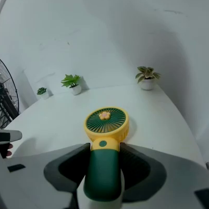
From the dark green handle @ [102, 171] to point [126, 67] it is 34 centimeters.
The camera's distance to point [97, 43] comes out to 28 centimeters.
In the comparison between the dark green handle @ [102, 171] and point [46, 128], the closer to the camera is the dark green handle @ [102, 171].
The z-distance from the camera to point [98, 112] is 14 centimeters.
The straight-line distance between point [46, 128] and point [119, 106] is 24 centimeters.
